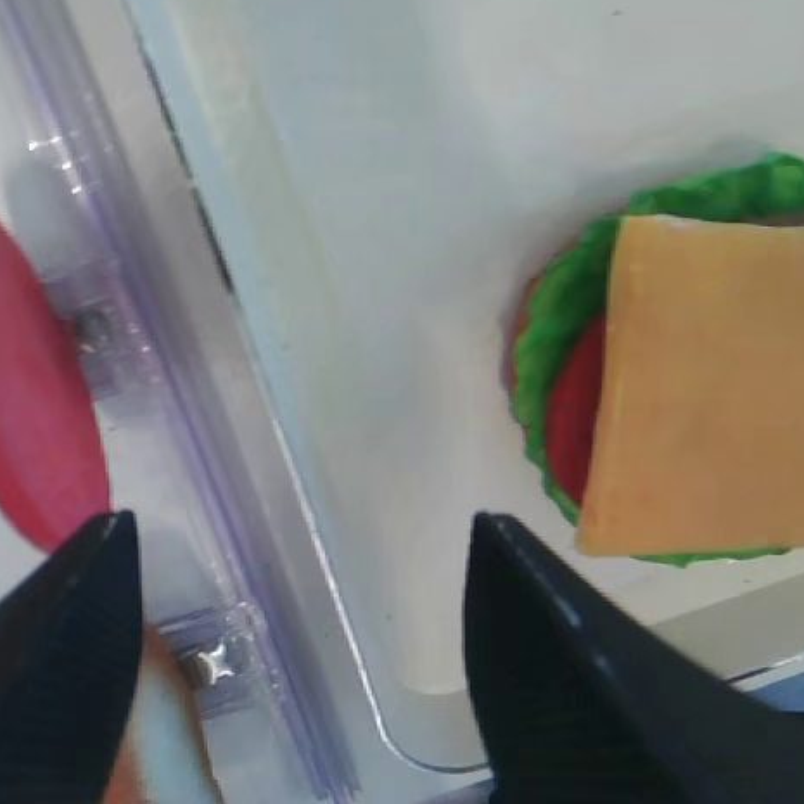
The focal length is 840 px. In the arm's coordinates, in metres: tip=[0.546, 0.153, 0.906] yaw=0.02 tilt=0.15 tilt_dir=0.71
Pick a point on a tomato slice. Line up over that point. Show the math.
Tomato slice: at (12, 376)
Where the gripper would land: (247, 334)
Error right in the picture ≈ -0.049 m
Error up in the picture ≈ 0.012 m (measured parallel to the ground, though from here the point appears below the landing spot)
Picture right, in the arm's axes = (cos(yaw), sin(yaw)) = (cos(0.02), sin(0.02)) = (1.000, 0.020)
Picture up, in the arm's axes = (-sin(yaw), cos(yaw)) = (-0.020, 1.000)
Move = error right × picture right + error up × picture up = -0.049 × (1.000, 0.020) + 0.012 × (-0.020, 1.000) = (-0.049, 0.011) m
New position = tip + move = (0.546, 0.153) + (-0.049, 0.011) = (0.497, 0.164) m
Length of the move = √((-0.049)² + 0.011²) = 0.050 m
Lined up before the move (within 0.02 m)? 0.050 ≥ 0.02, so no
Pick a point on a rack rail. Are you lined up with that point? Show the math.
Rack rail: at (118, 379)
Where the gripper would land: (247, 334)
Error right in the picture ≈ -0.036 m
Error up in the picture ≈ -0.013 m
Picture right, in the arm's axes = (cos(yaw), sin(yaw)) = (cos(0.02), sin(0.02)) = (1.000, 0.020)
Picture up, in the arm's axes = (-sin(yaw), cos(yaw)) = (-0.020, 1.000)
Move = error right × picture right + error up × picture up = -0.036 × (1.000, 0.020) + (-0.013) × (-0.020, 1.000) = (-0.036, -0.014) m
New position = tip + move = (0.546, 0.153) + (-0.036, -0.014) = (0.510, 0.139) m
Length of the move = √((-0.036)² + (-0.014)²) = 0.039 m
Lined up (within 0.02 m)? 0.039 ≥ 0.02, so no
